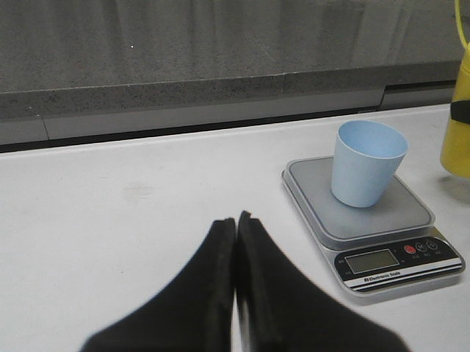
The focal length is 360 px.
Where would you grab the cup, its right or left side, to pull it out toward the nearest side edge of the image?
(A) right
(B) left
Answer: A
For a viewer looking at a mirror reflection of this photo, which item sits on the right-hand side, the yellow bottle seen at (456, 146) or the cup?
(A) the yellow bottle
(B) the cup
Answer: B
Suppose the yellow bottle seen at (456, 146) moved straight down the image without any sideways drift. Would it end up in the left half of the frame?
(A) yes
(B) no
Answer: B
